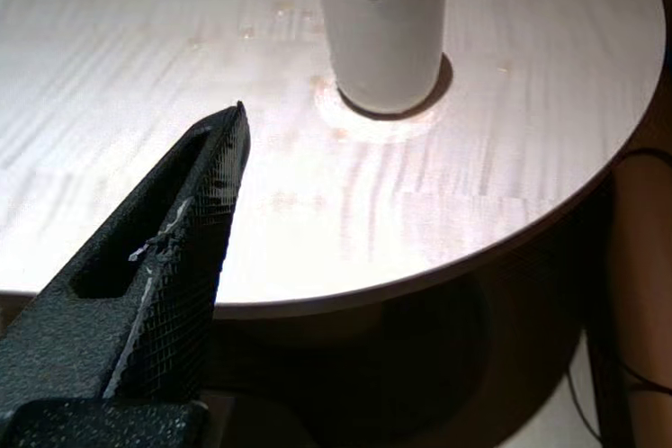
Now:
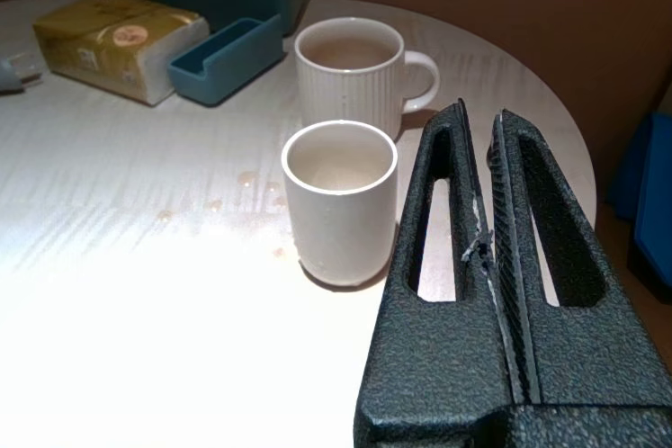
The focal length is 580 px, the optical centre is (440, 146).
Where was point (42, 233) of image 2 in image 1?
[70, 56]
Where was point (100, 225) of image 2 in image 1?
[129, 49]
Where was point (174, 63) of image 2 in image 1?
out of view
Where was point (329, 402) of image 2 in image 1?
[371, 225]
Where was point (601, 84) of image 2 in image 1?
out of view
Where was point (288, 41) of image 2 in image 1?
out of view
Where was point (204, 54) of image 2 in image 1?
out of view
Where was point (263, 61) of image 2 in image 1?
out of view
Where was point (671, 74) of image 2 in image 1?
out of view
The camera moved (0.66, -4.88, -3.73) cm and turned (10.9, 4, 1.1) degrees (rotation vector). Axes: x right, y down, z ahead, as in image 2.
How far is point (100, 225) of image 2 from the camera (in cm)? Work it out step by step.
In image 1: (129, 49)
Lens distortion: small
With the camera's turn undone = (129, 49) rotated by (-10.9, -4, -1.1) degrees = (78, 165)
Parallax in y = 165 - 225 = -60 px
Pixels from centre = 165 - 146 = 19 px
Depth = (focal length * move down - pixels from centre * move ahead) / parallax = (580 * (-4.88) - 19 * (-3.73)) / (-60) = (-2830.4 - (-70.87)) / (-60) = -2759.53 / (-60) = 46.0 cm
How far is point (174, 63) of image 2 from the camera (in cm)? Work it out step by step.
In image 1: out of view, so can't triangulate
Depth by eye ≈ 57.5 cm
